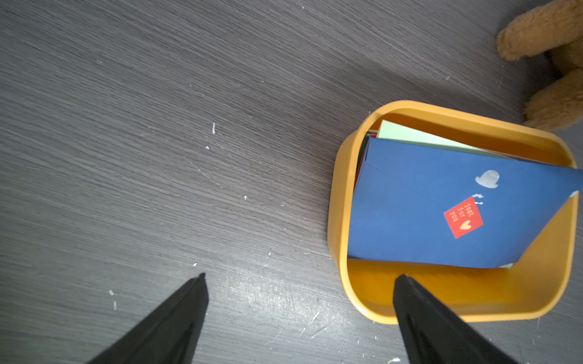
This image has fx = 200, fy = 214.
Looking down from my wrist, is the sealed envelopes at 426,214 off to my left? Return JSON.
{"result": false}
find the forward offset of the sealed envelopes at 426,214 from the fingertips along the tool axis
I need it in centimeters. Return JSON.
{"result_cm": 8.2}
